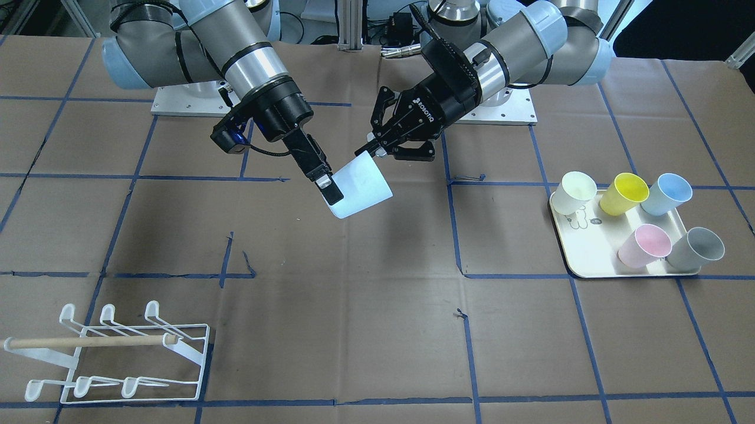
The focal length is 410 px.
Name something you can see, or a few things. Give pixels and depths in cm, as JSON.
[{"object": "white wire cup rack", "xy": [157, 360], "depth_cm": 75.2}]
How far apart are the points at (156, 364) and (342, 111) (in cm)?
71.4
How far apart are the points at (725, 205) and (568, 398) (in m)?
0.649
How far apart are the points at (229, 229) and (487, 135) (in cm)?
67.7
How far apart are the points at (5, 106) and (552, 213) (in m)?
1.375
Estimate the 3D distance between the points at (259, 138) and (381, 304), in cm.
51.9
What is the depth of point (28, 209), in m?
0.901
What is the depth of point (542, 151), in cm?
104.3
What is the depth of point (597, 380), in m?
0.775
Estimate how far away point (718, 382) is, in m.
0.782
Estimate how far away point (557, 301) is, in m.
0.849
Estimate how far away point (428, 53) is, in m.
0.509
